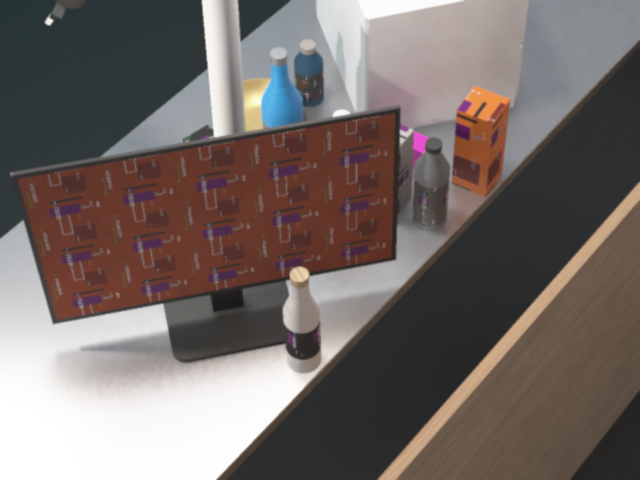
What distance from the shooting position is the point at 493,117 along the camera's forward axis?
2.478 meters

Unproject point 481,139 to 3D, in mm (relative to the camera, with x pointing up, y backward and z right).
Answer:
(180, -2513, 289)

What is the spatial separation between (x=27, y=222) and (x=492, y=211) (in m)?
1.535

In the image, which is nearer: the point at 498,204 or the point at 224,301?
the point at 224,301

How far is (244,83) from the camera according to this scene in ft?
9.112

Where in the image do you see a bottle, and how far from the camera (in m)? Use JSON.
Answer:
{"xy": [309, 74], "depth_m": 2.716}

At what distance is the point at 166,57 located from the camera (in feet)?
12.493

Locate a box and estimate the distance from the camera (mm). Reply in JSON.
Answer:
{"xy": [480, 140], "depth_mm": 2517}

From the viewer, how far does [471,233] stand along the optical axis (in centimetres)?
338.2

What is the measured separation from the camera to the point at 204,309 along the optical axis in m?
2.452

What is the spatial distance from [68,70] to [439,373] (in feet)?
4.519

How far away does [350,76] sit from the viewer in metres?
2.745

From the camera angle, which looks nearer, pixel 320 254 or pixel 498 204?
pixel 320 254

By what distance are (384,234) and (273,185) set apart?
0.251 metres

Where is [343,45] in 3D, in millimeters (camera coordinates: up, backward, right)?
(381, -2747, 46)

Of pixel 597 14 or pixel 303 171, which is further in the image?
pixel 597 14

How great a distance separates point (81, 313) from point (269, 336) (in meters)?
0.321

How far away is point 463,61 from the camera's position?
2.638m

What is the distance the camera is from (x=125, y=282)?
232.0 centimetres
